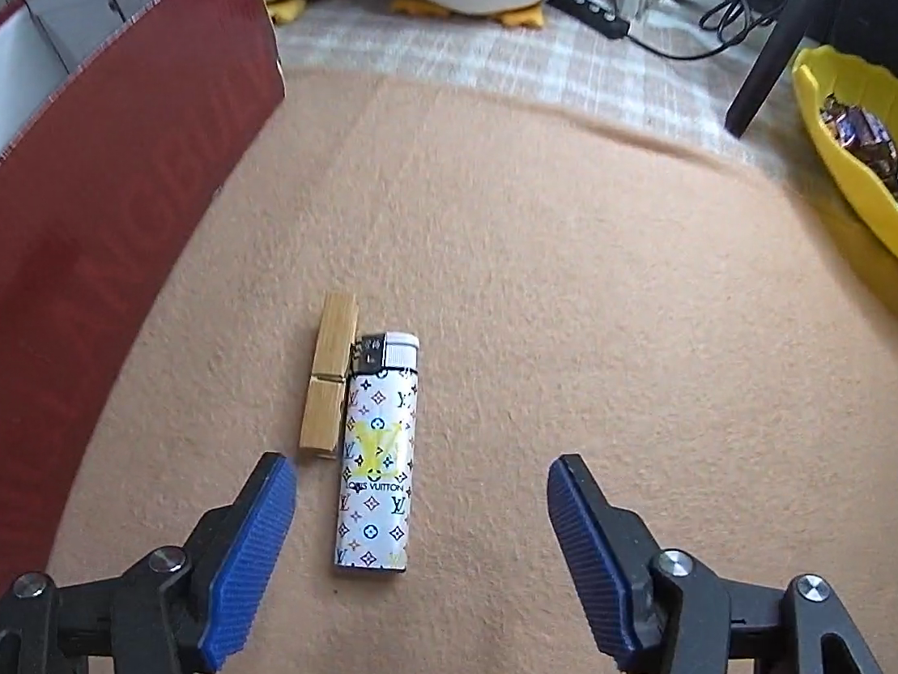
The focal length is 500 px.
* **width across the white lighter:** 2.3 centimetres
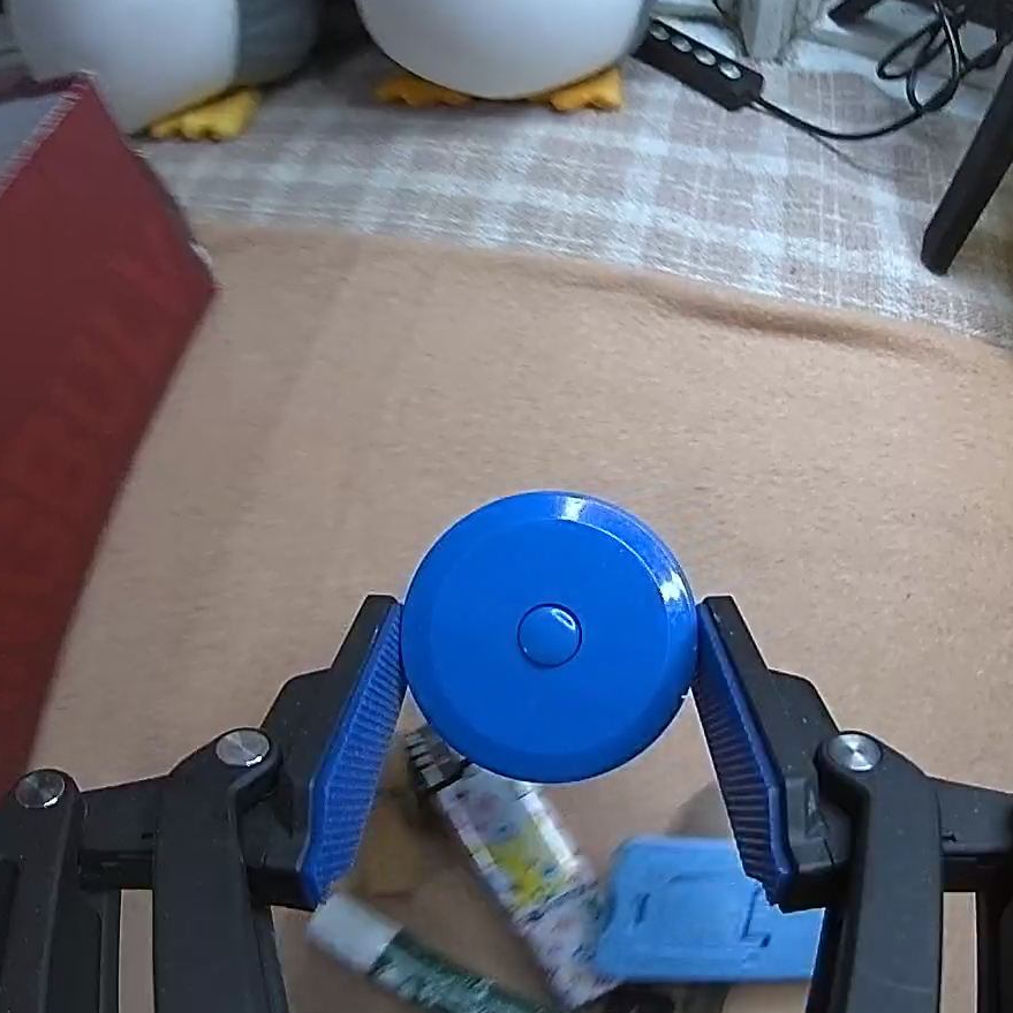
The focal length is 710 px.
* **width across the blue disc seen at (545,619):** 4.6 centimetres
